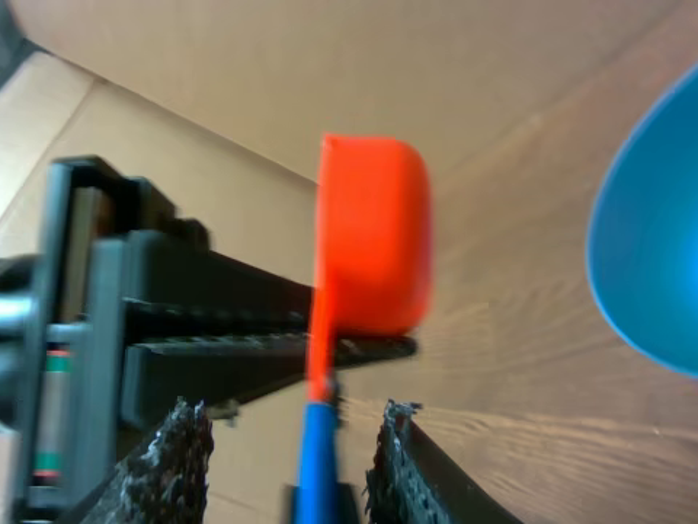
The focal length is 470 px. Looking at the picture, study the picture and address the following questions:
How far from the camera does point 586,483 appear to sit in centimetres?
33.9

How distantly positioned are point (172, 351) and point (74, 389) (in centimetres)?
2.5

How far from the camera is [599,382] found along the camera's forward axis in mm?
363

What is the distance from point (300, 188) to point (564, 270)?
1.956 feet

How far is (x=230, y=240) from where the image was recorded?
88.3 centimetres

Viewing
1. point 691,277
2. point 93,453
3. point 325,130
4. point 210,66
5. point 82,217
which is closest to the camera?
point 93,453

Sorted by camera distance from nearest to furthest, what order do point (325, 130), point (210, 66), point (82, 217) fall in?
point (82, 217) < point (210, 66) < point (325, 130)

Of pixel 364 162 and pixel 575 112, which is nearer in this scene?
pixel 364 162

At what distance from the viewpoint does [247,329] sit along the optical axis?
126 mm

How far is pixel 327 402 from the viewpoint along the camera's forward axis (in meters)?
0.086

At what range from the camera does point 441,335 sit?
595mm

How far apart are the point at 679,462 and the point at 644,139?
186 millimetres

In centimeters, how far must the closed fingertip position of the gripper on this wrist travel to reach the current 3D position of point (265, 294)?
4.4

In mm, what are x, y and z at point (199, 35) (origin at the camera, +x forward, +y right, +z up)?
(621, -203, 308)

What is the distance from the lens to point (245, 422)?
2.924 ft

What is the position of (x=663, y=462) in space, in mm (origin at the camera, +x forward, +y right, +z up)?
(300, 185, -119)

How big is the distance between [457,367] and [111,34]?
0.658 meters

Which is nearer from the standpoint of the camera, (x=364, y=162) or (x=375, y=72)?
(x=364, y=162)

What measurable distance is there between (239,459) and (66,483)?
2.786 feet

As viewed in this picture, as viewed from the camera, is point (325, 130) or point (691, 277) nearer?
point (691, 277)

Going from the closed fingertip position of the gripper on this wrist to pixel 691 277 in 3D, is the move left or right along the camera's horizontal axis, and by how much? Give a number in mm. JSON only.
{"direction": "right", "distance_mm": 192}

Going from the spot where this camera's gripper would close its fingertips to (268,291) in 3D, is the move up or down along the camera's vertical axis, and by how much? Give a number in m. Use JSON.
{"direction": "up", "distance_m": 0.026}

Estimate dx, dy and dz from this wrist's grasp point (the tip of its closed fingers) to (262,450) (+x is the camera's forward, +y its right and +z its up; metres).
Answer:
(0.799, -0.157, -0.327)

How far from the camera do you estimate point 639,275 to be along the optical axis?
0.269m

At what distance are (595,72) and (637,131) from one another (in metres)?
0.291

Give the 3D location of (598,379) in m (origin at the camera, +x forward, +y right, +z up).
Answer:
(0.365, 0.181, -0.086)

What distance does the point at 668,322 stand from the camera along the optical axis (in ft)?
0.812
